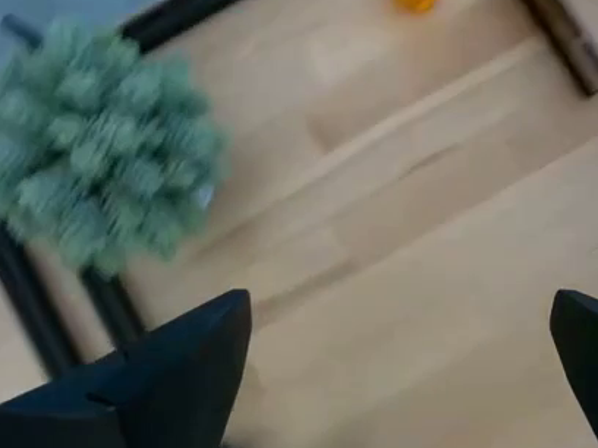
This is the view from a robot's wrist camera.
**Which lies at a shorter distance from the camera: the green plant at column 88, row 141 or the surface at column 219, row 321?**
The surface at column 219, row 321.

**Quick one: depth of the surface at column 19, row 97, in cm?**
Around 26.4 centimetres.

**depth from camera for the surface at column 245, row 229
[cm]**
Around 38.1 centimetres.

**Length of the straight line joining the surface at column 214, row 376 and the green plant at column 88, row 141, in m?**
Around 0.204 metres.

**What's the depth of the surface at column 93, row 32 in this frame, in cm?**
Around 28.2 centimetres.

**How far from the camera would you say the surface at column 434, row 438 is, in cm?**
Around 34.7 centimetres.

